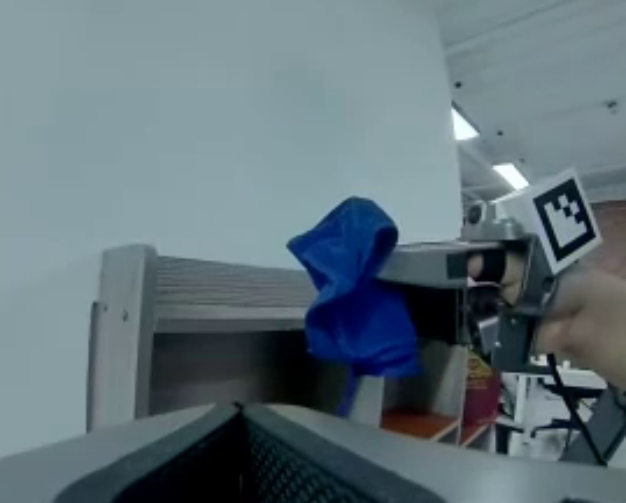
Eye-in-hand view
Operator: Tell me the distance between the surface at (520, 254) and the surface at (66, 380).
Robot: About 42.6 centimeters.
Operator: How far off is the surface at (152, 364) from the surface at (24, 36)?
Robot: Approximately 40.3 centimeters.
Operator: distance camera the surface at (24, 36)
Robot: Approximately 26.1 centimeters.
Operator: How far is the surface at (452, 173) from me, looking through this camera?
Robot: About 103.5 centimeters from the camera.
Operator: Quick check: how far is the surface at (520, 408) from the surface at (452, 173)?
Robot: Looks like 266.6 centimeters.
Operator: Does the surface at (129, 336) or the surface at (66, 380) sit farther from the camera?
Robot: I'd go with the surface at (66, 380).
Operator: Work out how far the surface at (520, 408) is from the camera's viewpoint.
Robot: That's 274.9 centimeters.
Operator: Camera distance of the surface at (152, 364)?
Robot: Roughly 35.8 centimeters from the viewpoint.
